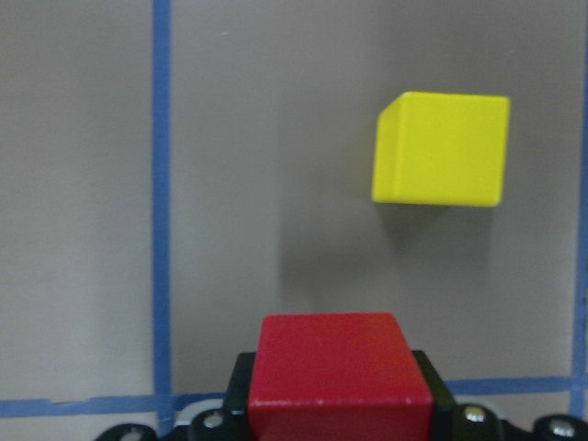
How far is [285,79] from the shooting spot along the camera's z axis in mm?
236

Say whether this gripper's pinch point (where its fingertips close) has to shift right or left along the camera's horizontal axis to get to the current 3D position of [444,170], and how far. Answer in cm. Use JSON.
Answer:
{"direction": "right", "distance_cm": 5.4}

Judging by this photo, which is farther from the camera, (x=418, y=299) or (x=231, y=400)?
(x=418, y=299)

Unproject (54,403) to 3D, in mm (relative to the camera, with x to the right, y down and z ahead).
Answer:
(-135, 102, 238)

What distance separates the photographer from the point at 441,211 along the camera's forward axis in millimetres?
244

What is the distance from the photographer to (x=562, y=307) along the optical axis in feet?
0.820

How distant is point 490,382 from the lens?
0.819ft

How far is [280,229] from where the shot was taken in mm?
240

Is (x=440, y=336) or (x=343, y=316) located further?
(x=440, y=336)

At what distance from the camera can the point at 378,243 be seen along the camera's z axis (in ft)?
0.796

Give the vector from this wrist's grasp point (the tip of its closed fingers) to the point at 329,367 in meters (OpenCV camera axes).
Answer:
(-0.003, -0.016, -0.037)

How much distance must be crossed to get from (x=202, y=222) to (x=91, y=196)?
2.44 inches

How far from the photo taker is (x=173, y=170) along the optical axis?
0.771ft

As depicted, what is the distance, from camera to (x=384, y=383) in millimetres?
115

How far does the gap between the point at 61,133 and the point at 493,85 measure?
242mm

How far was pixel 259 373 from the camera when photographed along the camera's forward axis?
121 mm

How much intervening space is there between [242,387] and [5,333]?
0.186 meters

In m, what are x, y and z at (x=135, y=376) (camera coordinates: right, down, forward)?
(-0.090, 0.087, 0.239)

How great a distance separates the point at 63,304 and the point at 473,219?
0.236m

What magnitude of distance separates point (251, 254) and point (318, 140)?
0.075 m

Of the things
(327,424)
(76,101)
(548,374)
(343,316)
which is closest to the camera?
(327,424)

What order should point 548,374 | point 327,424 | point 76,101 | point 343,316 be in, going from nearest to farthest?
point 327,424 < point 343,316 < point 76,101 < point 548,374

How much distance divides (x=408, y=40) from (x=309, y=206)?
10.8cm

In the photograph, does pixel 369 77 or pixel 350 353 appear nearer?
pixel 350 353

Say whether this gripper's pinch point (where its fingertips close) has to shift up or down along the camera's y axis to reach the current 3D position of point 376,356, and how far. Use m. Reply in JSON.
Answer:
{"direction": "up", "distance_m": 0.018}

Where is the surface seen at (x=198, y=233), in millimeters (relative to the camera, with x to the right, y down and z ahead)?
(-54, 6, 237)

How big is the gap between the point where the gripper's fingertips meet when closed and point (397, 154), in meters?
0.099
